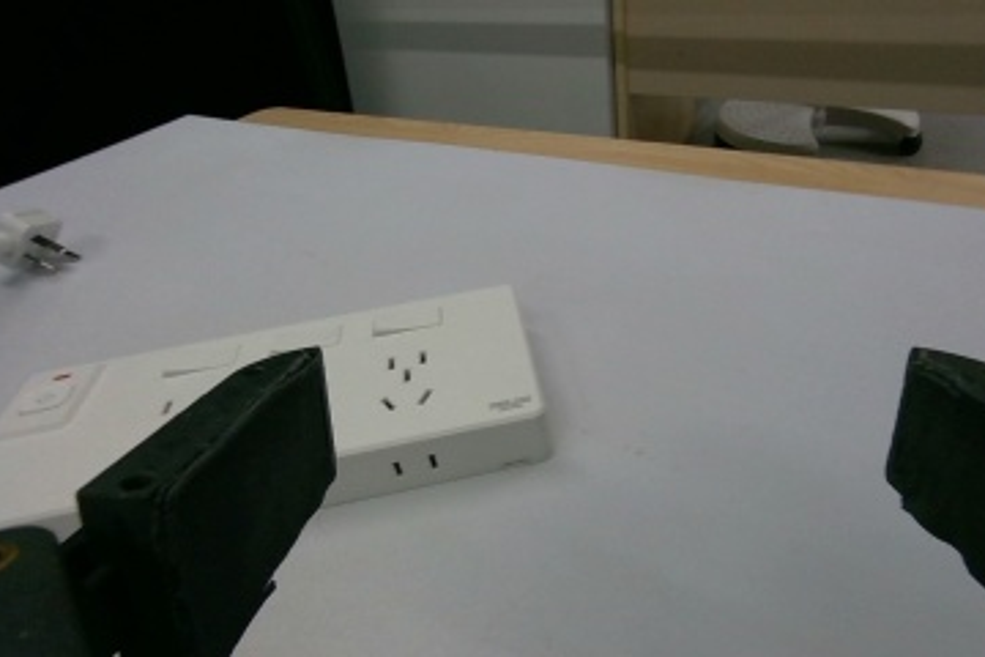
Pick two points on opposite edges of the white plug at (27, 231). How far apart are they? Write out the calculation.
Real span: about 3.5 cm
Endpoints: (27, 212), (27, 266)
Span in the image = 266 - 212 = 54 px
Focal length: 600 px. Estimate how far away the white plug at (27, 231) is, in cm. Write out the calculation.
Distance = focal length * real span / span in the image = 600 * 3.5 / 54 = 38.9 cm
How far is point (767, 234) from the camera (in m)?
0.33
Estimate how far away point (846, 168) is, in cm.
42.8
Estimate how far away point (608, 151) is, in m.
0.50
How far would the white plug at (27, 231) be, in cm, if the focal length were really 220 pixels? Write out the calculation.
Distance = focal length * real span / span in the image = 220 * 3.5 / 54 = 14.3 cm
